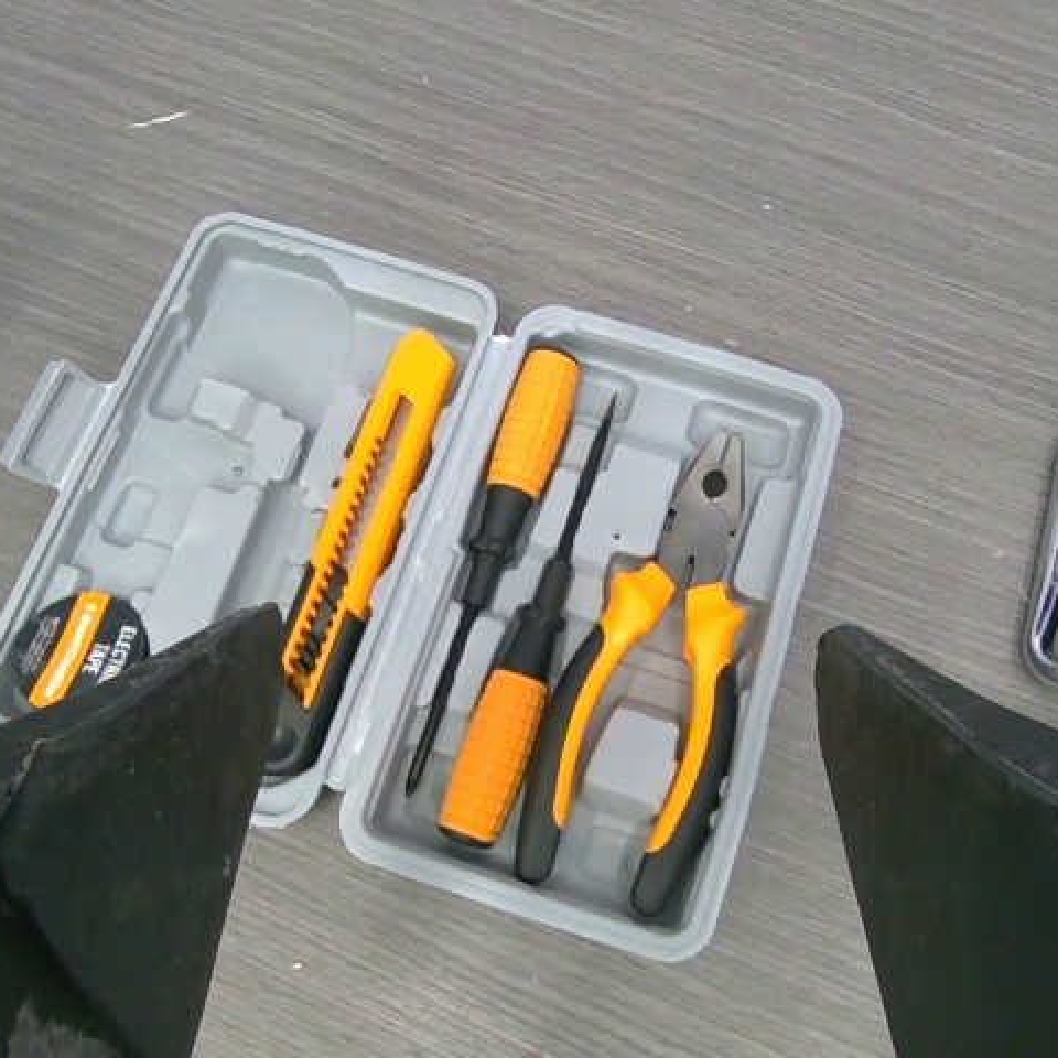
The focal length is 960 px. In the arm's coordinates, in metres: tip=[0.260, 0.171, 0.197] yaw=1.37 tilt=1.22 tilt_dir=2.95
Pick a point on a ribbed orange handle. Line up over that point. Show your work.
Ribbed orange handle: at (534, 424)
Spot straight below the gripper: (561, 751)
Error right in the image ≈ -0.010 m
Error up in the image ≈ 0.110 m
Image right, in the arm's axes = (cos(yaw), sin(yaw)) = (cos(1.37), sin(1.37)) = (0.199, 0.980)
Image up, in the arm's axes = (-sin(yaw), cos(yaw)) = (-0.980, 0.199)
Move = error right × image right + error up × image up = -0.010 × (0.199, 0.980) + 0.110 × (-0.980, 0.199) = (-0.110, 0.012) m
Goal = tip + move = (0.260, 0.171) + (-0.110, 0.012) = (0.150, 0.183) m
Length of the move = √((-0.110)² + 0.012²) = 0.111 m
Lined up before the move (within 0.02 m)? 0.111 ≥ 0.02, so no
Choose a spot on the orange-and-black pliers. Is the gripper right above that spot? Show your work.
Orange-and-black pliers: at (710, 494)
Spot straight below the gripper: (561, 751)
Error right in the image ≈ 0.051 m
Error up in the image ≈ 0.087 m
Image right, in the arm's axes = (cos(yaw), sin(yaw)) = (cos(1.37), sin(1.37)) = (0.199, 0.980)
Image up, in the arm's axes = (-sin(yaw), cos(yaw)) = (-0.980, 0.199)
Move = error right × image right + error up × image up = 0.051 × (0.199, 0.980) + 0.087 × (-0.980, 0.199) = (-0.075, 0.067) m
Goal = tip + move = (0.260, 0.171) + (-0.075, 0.067) = (0.185, 0.238) m
Length of the move = √((-0.075)² + 0.067²) = 0.101 m
Lined up (within 0.02 m)? 0.101 ≥ 0.02, so no
